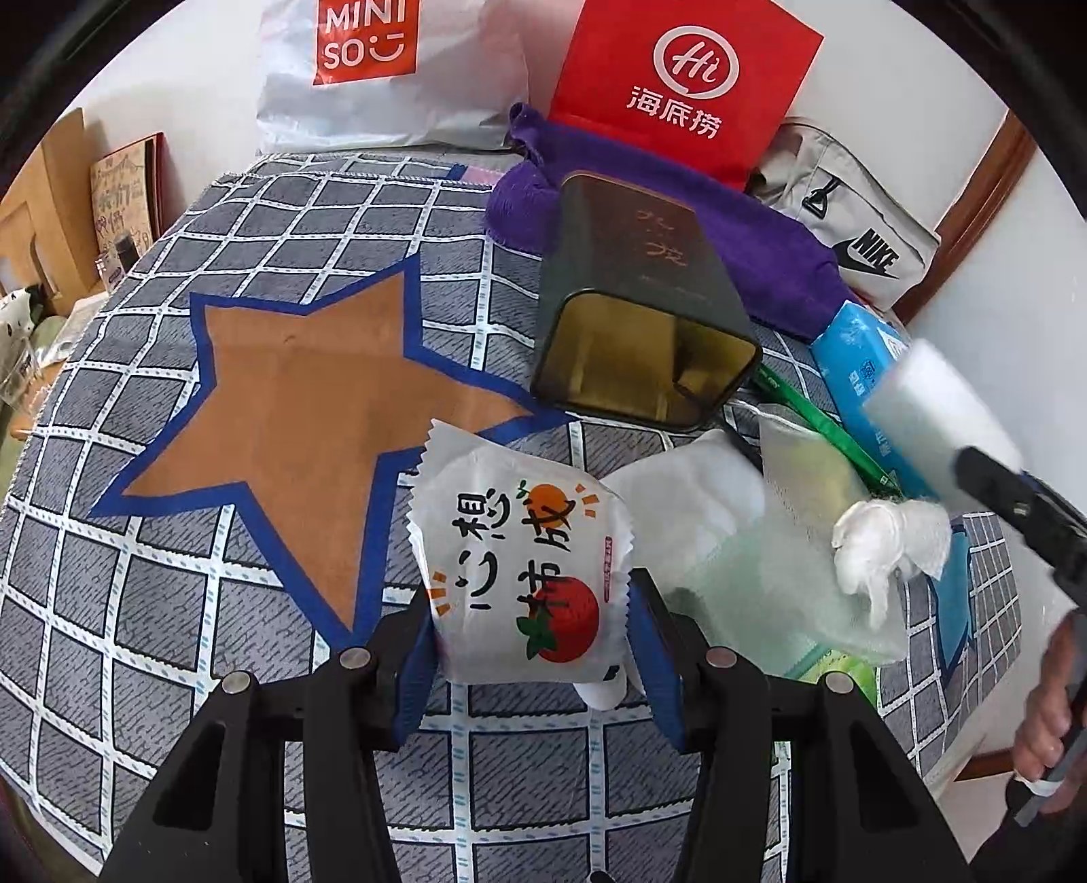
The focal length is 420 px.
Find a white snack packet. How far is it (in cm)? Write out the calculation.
Position in the image: (522, 544)
Opposite edges: (511, 681), (524, 454)
Size in pixels = sqrt((524 - 511)^2 + (681 - 454)^2) = 227 px
Actual size: about 6.0 cm
Distance = focal length * actual size / size in pixels = 420 * 6.0 / 227 = 11.1 cm
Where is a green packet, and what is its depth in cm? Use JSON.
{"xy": [877, 479], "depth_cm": 14.1}
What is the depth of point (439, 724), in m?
0.105
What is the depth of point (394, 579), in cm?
12.2
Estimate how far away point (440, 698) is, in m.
0.109
